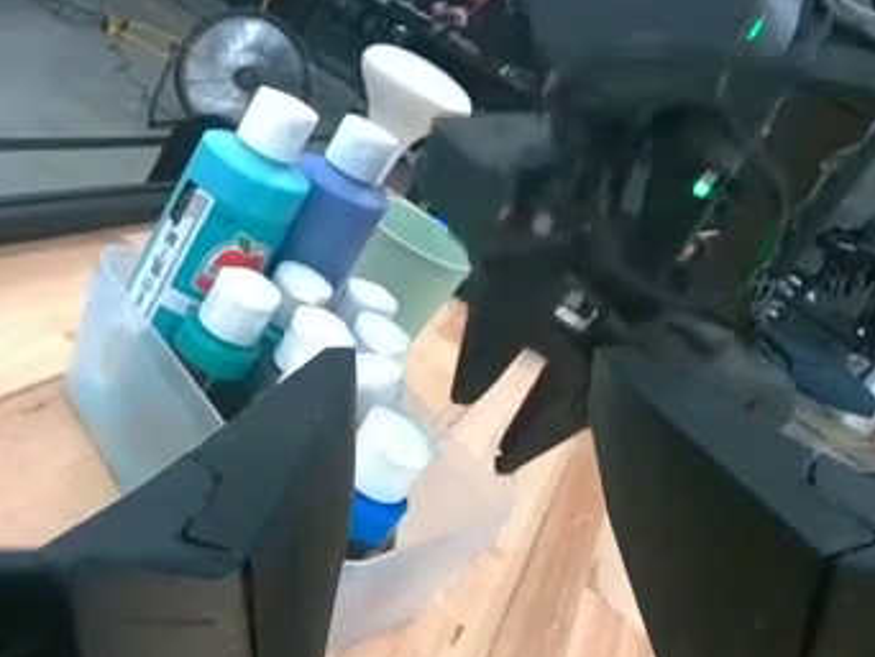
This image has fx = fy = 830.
Prompt: Left of the end effector or right of it, where's the bottle at (244, 187)?
Response: left

Prompt: Left of the end effector or right of it, where's the cap at (280, 118)?
Response: left

Prompt: Where along the depth axis is the bottle at (244, 187), counting from the camera (mm)?
Response: 332 mm

Prompt: How far is the cap at (280, 118) beyond where the jaws currently end, along the gripper axis (mm)?
Response: 235 mm

